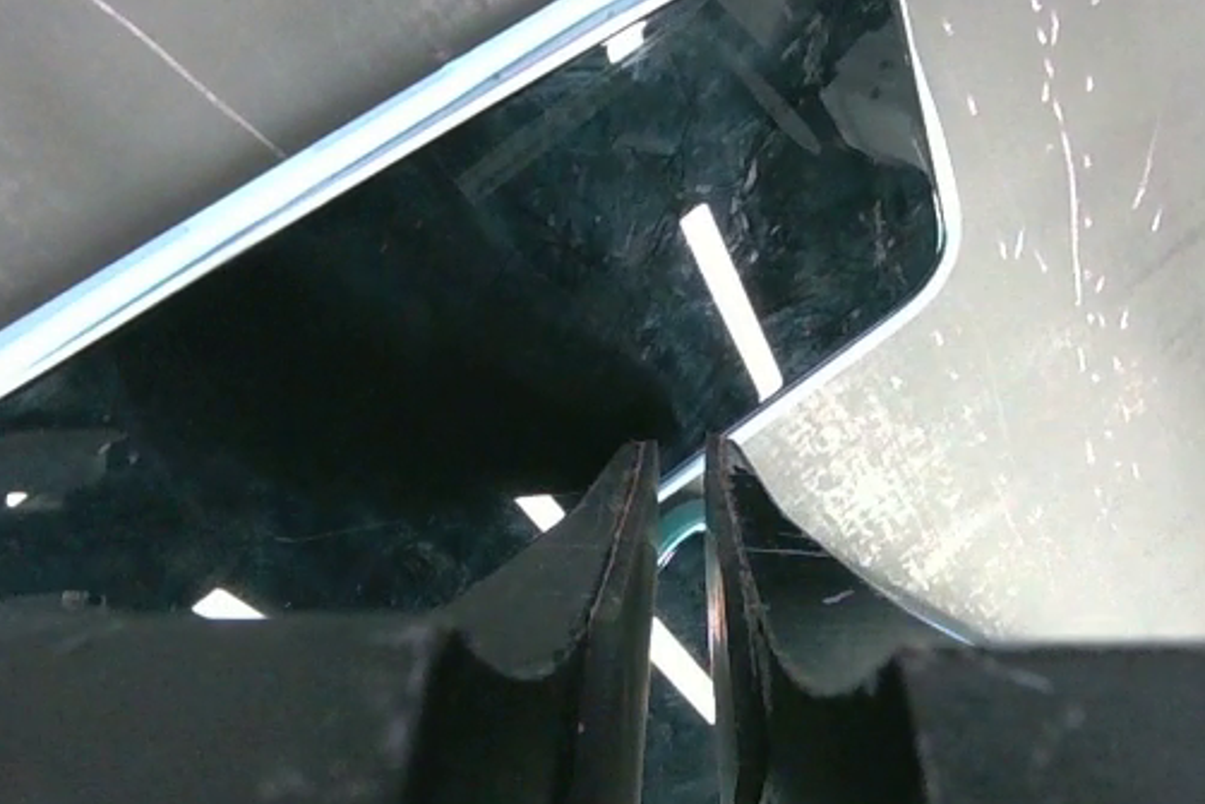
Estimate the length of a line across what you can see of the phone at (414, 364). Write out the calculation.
Actual size ~ 14.5 cm
Endpoints: (15, 601), (918, 67)
Size in the image = sqrt((918 - 15)**2 + (601 - 67)**2) = 1049 px
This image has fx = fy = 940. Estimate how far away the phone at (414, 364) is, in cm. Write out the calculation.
Depth = focal length * actual size / size in the image = 940 * 14.5 / 1049 = 13.0 cm
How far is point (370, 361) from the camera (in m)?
0.126
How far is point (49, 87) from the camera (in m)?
0.111
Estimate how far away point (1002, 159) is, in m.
0.179
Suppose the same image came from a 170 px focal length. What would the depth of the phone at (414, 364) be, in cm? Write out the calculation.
Depth = focal length * actual size / size in the image = 170 * 14.5 / 1049 = 2.3 cm
